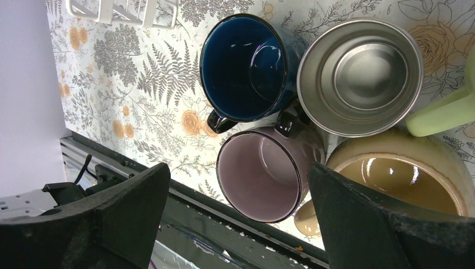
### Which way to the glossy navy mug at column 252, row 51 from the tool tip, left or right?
Right!

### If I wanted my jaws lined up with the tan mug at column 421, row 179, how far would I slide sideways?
156 mm to the right, more or less.

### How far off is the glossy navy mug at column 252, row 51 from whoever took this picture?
About 272 mm from the camera.

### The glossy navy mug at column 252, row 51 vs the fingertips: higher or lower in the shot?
In the shot, the glossy navy mug at column 252, row 51 appears higher than the fingertips.

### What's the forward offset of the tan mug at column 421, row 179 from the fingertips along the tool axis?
It's 22 mm.

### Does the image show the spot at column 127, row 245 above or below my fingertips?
In the image, the spot at column 127, row 245 is below the fingertips.

